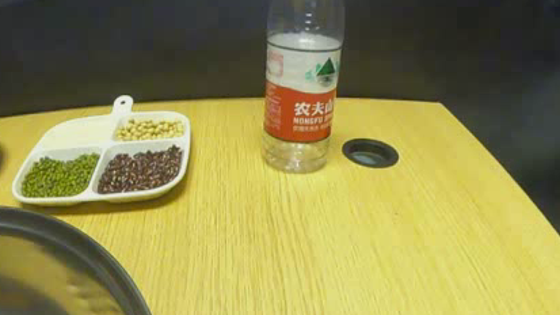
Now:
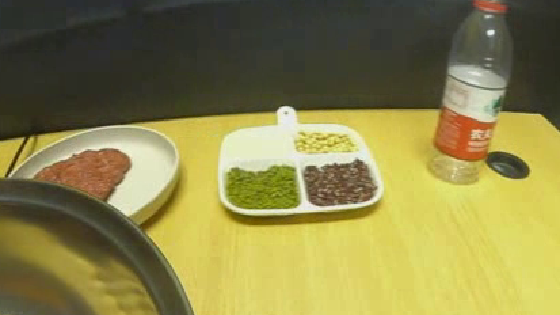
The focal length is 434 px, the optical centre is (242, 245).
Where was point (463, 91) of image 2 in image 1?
[278, 57]
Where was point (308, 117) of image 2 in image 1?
[150, 106]
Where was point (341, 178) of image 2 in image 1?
[146, 166]
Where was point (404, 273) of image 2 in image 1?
[175, 270]
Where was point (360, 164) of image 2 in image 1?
[174, 151]
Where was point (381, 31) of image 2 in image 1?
[233, 12]
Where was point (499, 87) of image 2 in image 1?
[325, 49]
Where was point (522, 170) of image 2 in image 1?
[390, 159]
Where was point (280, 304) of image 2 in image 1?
hidden
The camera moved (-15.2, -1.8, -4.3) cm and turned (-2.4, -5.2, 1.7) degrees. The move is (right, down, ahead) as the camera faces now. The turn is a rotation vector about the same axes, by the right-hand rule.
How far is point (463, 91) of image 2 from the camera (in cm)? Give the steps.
In image 1: (278, 57)
Lens distortion: too large to triangulate
Depth by eye ≈ 34.8 cm
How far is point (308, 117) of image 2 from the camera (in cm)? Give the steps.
In image 1: (150, 106)
Lens distortion: too large to triangulate
Depth by eye ≈ 54.2 cm
